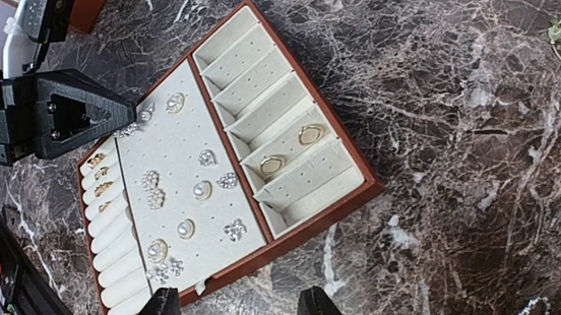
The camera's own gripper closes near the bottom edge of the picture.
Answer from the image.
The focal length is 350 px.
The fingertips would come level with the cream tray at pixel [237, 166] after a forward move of 103 mm.
